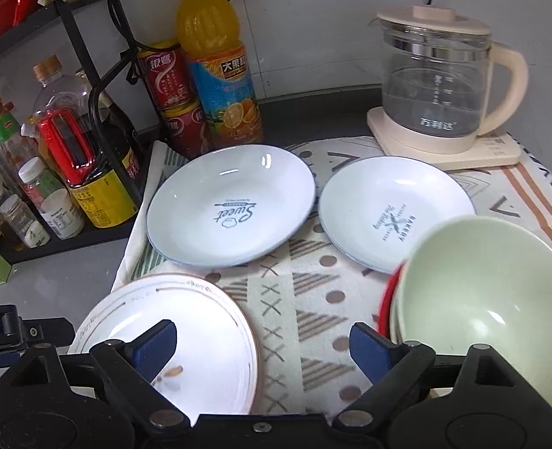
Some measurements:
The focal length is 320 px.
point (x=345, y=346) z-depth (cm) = 26
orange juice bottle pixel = (x=222, y=62)
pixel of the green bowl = (x=490, y=309)
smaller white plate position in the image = (x=395, y=213)
